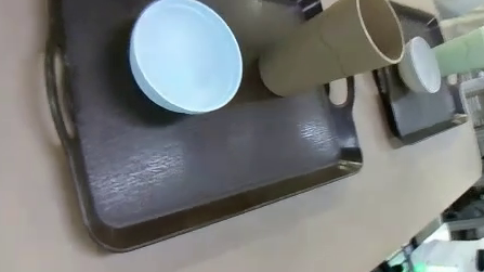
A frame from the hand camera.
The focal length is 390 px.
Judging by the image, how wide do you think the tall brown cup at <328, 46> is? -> About 7.2 cm.
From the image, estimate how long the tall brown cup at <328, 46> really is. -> About 17.4 cm.
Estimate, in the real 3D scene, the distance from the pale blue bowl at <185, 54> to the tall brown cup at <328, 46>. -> About 14.3 cm.
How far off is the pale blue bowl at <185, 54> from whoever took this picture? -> About 36.5 cm.
